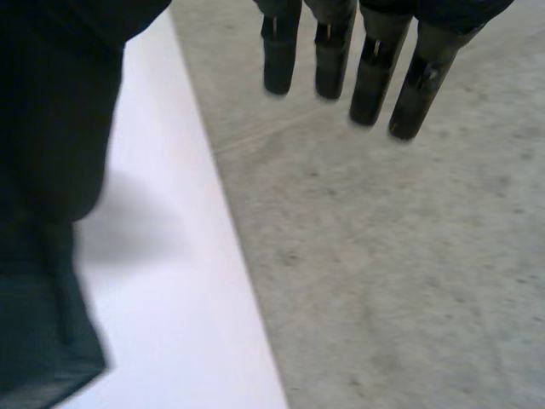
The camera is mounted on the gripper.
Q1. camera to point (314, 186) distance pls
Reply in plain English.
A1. The distance from the camera to point (314, 186) is 534 mm.

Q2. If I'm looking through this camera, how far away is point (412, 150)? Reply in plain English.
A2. The range from the camera to point (412, 150) is 508 mm.

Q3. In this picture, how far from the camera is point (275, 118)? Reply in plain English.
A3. In this image, the depth of point (275, 118) is roughly 561 mm.

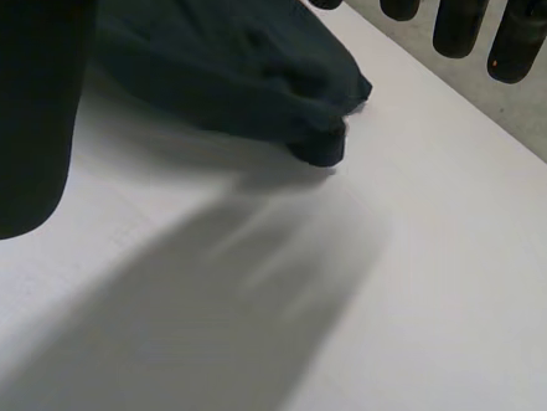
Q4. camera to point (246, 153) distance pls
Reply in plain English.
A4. The distance from the camera to point (246, 153) is 322 mm.

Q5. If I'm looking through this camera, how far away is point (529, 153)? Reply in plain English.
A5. The range from the camera to point (529, 153) is 634 mm.

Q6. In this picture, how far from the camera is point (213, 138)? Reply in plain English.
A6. In this image, the depth of point (213, 138) is roughly 316 mm.

